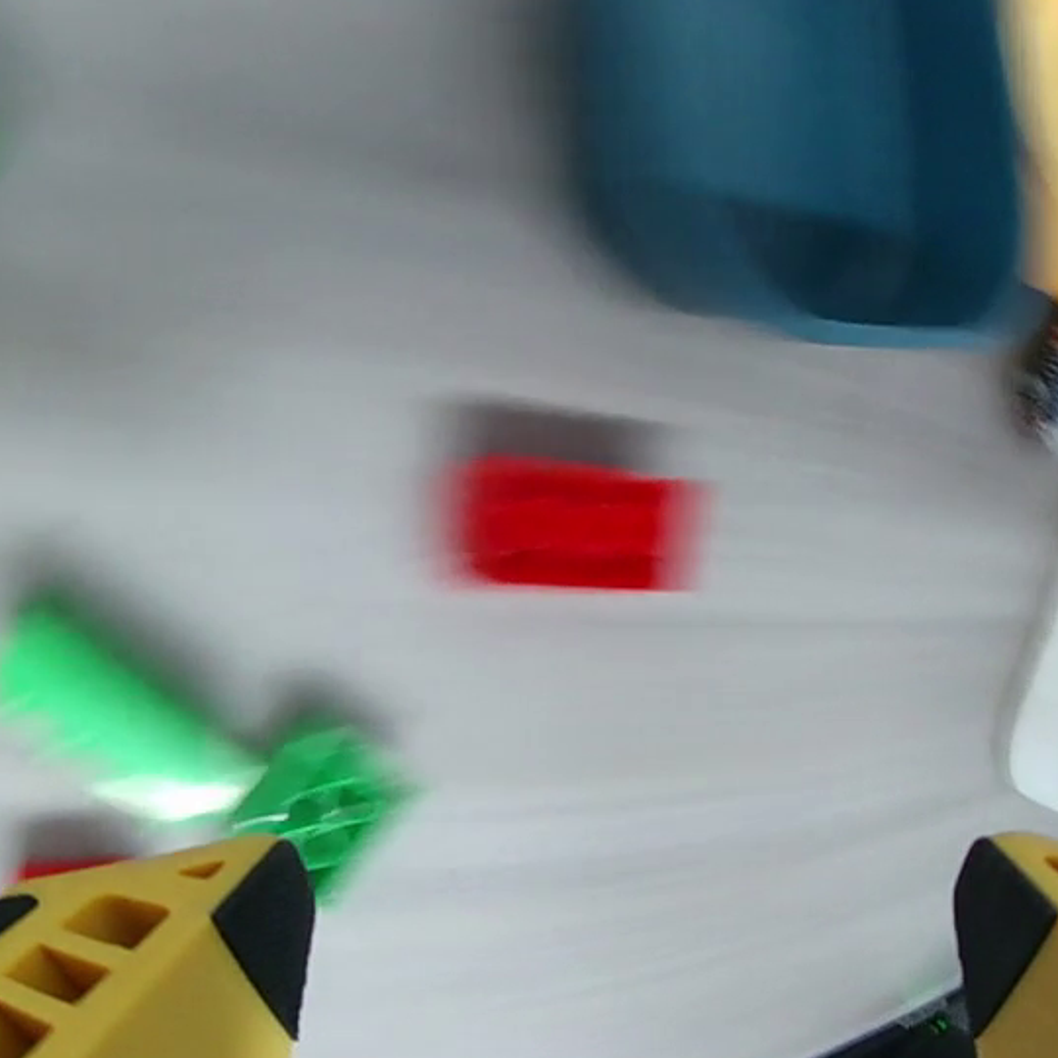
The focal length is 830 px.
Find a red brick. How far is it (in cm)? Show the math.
Location: (567, 522)
Opposite edges: (565, 588), (575, 461)
Apparent size = sqrt((575 - 565)^2 + (588 - 461)^2) = 127 px
True size: about 3.3 cm
Depth = focal length * true size / apparent size = 830 * 3.3 / 127 = 21.6 cm
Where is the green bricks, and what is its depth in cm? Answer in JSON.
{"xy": [93, 692], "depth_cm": 14.8}
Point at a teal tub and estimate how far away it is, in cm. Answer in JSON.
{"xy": [786, 122], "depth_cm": 26.0}
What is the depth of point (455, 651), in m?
0.22
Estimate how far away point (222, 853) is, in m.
0.08
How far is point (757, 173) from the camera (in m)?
0.26
